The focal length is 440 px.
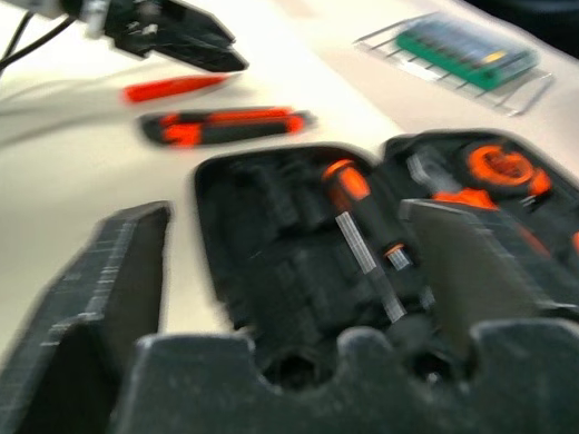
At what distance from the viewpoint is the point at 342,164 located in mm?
318

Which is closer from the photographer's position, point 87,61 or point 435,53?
point 87,61

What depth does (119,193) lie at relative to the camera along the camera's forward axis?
0.29 metres

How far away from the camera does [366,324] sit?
234mm

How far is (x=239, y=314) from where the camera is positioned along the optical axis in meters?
0.22

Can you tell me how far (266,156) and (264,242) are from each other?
72 millimetres

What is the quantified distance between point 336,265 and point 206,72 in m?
0.27

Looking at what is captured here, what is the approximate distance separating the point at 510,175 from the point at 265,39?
0.32 m

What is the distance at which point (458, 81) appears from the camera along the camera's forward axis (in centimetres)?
50.0

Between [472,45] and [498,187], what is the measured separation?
0.28 meters

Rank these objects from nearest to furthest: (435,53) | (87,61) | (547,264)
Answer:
(547,264) < (87,61) < (435,53)

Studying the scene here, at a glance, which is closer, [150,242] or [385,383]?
[385,383]

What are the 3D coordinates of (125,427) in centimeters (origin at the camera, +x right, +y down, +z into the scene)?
(-1.8, 2.3, 4.6)

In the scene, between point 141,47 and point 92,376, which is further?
point 141,47

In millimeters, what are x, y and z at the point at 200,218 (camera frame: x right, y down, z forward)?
(-53, 1, 262)

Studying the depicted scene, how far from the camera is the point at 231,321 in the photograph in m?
0.22

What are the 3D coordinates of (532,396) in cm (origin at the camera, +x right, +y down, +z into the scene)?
(2.7, 2.0, 5.1)

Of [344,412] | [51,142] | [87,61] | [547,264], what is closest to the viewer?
[344,412]

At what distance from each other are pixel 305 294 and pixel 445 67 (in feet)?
1.24

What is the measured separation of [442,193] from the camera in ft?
1.02

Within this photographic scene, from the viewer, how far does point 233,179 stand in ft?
0.98

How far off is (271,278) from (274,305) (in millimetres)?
17

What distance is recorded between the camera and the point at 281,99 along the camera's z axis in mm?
421
